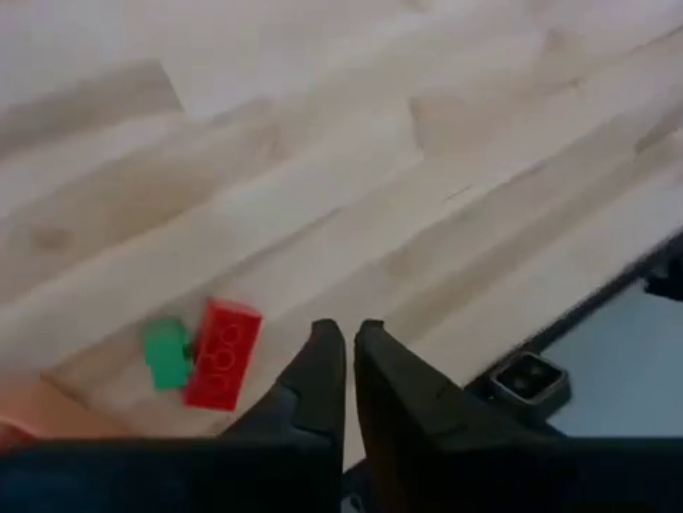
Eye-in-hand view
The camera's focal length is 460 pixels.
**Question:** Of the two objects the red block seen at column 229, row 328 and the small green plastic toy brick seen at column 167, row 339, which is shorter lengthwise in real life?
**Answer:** The small green plastic toy brick.

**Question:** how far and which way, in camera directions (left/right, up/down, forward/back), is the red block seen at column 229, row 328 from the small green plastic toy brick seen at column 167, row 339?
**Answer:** Right: 1.2 inches, then up: 0.1 inches, then forward: 0.9 inches.

